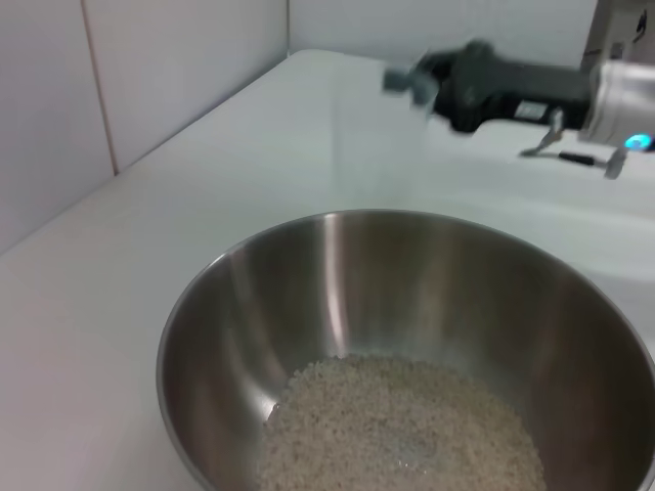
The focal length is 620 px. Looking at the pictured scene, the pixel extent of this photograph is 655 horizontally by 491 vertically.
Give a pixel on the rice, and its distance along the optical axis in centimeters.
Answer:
(399,431), 35.1 centimeters

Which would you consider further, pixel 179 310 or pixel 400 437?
pixel 400 437

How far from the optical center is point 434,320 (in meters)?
0.389

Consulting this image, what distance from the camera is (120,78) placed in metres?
0.552

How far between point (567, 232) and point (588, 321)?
0.690 feet

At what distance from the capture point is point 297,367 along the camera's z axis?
1.243 feet

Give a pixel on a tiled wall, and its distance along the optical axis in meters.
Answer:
(61, 114), 0.499 meters

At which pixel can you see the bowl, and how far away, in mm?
[338, 277], 388 mm

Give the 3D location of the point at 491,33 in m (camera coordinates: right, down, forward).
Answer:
(0.218, -0.275, 0.802)

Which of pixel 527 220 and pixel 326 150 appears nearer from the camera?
pixel 527 220

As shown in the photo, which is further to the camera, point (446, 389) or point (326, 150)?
point (326, 150)

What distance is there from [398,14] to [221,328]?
2.011 ft

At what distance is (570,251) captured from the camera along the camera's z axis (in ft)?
1.615

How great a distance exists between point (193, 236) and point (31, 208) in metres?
0.128

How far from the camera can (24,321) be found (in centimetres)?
42.3

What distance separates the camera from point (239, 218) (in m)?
0.525

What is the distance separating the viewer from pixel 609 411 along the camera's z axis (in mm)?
297

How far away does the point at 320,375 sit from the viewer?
379 millimetres

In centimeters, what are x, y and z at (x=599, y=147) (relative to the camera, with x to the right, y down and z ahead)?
(28.0, -10.1, 63.3)

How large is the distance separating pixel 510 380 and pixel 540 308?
47 millimetres
